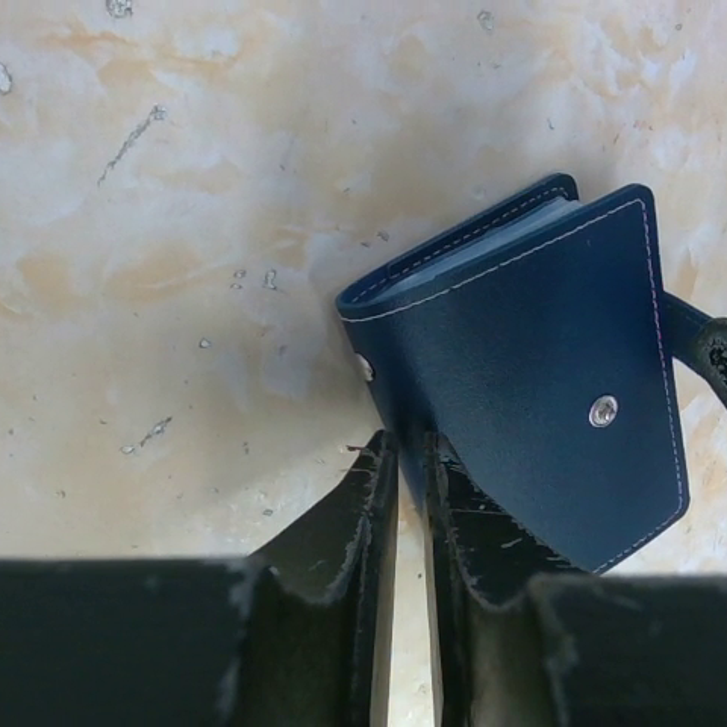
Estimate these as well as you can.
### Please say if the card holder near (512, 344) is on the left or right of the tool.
Right

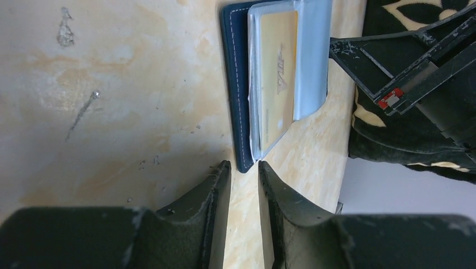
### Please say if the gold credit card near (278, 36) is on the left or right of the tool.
Right

